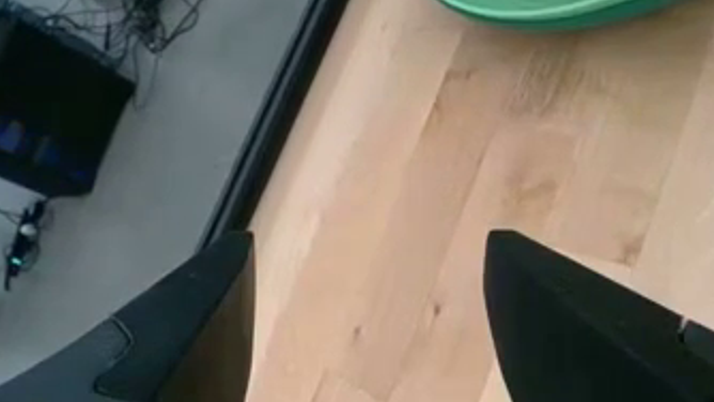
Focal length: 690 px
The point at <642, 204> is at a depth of 323 millimeters.
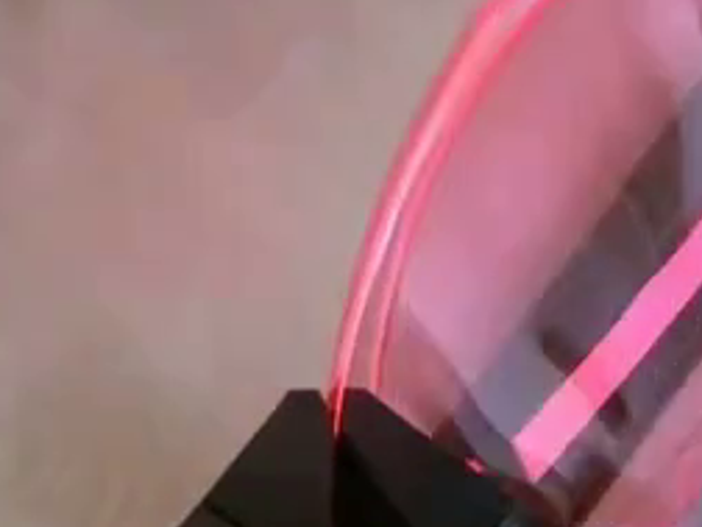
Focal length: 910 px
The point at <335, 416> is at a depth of 97 millimeters.
